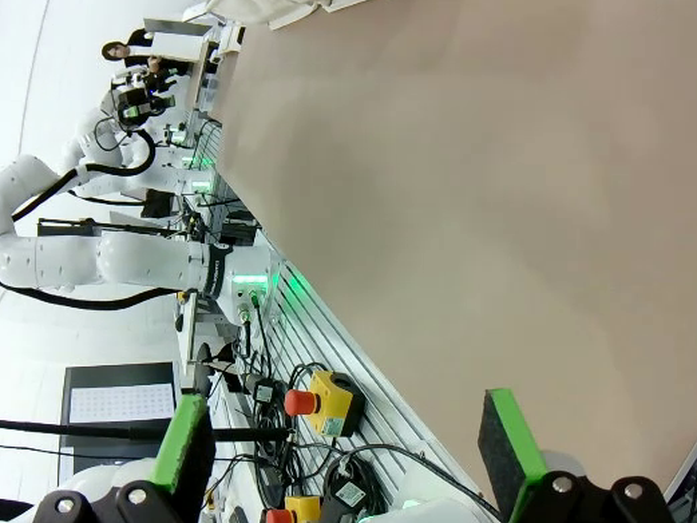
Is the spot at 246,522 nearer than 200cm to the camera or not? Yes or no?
Yes
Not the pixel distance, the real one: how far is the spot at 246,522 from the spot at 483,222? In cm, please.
The Euclidean distance from the spot at 246,522 to the spot at 483,222 measures 101.9cm.
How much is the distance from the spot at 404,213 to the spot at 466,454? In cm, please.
The distance of the spot at 404,213 from the spot at 466,454 is about 18.5cm.
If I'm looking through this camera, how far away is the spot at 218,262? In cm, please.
The depth of the spot at 218,262 is 106.2cm.
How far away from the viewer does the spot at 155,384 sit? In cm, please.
The spot at 155,384 has a depth from the camera of 132.3cm.
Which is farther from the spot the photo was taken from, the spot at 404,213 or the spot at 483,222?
As for the spot at 404,213 and the spot at 483,222, the farther away is the spot at 404,213.
